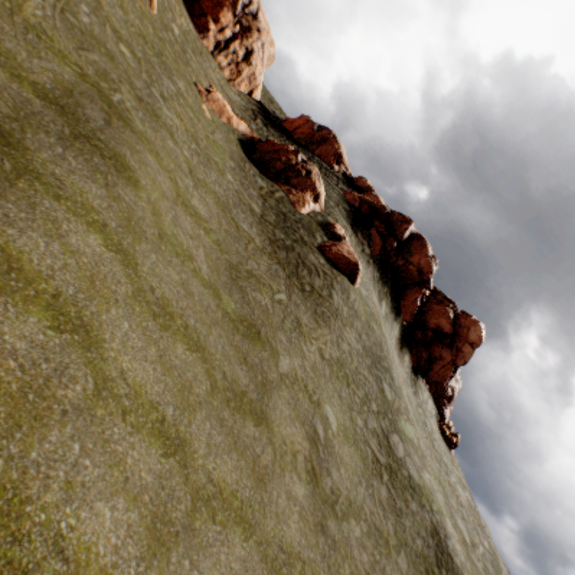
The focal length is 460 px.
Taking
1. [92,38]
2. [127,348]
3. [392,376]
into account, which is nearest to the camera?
[127,348]

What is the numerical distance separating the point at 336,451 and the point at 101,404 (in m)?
11.3

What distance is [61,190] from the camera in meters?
9.68

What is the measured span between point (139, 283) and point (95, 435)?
14.1 ft

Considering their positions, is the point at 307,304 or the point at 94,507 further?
the point at 307,304

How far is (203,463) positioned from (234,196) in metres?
14.5

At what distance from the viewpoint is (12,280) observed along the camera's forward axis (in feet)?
23.4

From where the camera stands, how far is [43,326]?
284 inches

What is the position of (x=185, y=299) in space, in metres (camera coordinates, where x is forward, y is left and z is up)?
(12.50, 2.60, -0.32)

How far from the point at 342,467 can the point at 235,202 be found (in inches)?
490

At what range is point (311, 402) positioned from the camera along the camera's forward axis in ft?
55.3

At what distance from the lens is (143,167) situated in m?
14.1

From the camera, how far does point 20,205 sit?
8.37 meters

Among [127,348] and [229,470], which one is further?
[229,470]

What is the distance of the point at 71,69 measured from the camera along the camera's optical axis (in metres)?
14.1

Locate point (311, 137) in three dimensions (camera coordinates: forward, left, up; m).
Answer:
(41.95, -2.40, 13.41)

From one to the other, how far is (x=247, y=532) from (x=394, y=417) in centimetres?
1483

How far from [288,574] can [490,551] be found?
2837 cm

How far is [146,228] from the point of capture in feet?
40.7

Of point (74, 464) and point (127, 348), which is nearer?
point (74, 464)

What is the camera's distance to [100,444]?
280 inches

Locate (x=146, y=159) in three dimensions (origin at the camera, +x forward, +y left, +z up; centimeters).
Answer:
(1467, 415, 383)

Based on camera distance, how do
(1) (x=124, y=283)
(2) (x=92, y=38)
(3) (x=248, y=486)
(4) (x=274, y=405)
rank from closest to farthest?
(1) (x=124, y=283), (3) (x=248, y=486), (4) (x=274, y=405), (2) (x=92, y=38)
